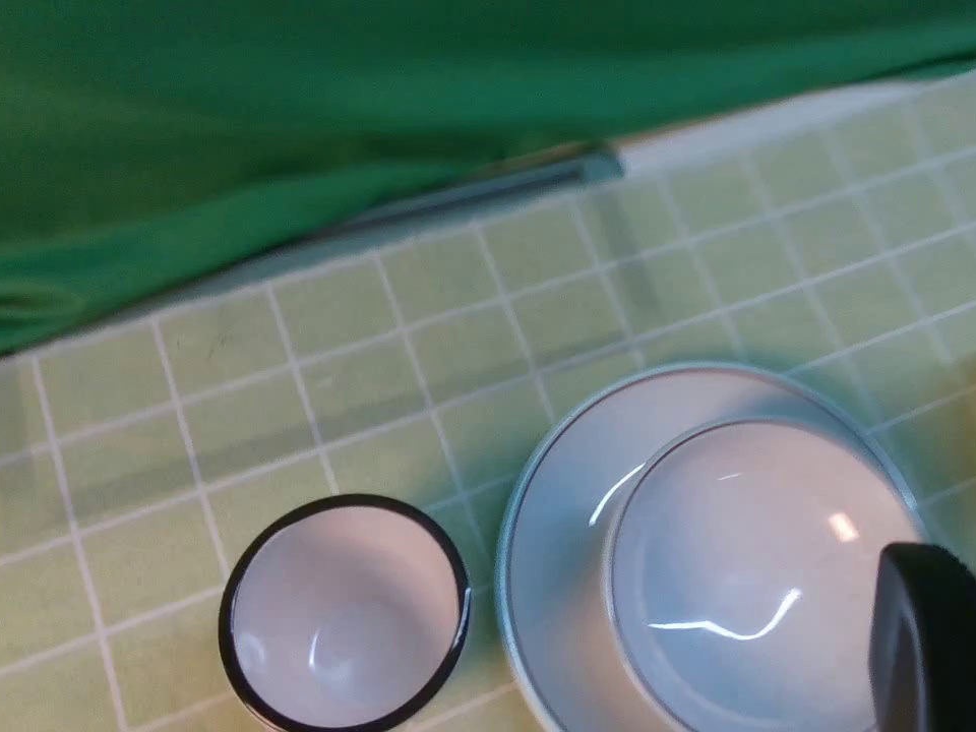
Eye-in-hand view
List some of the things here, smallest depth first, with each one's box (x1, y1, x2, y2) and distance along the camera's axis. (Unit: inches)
white bowl: [219, 495, 471, 732]; 12.2 in
white bowl: [600, 419, 919, 732]; 14.4 in

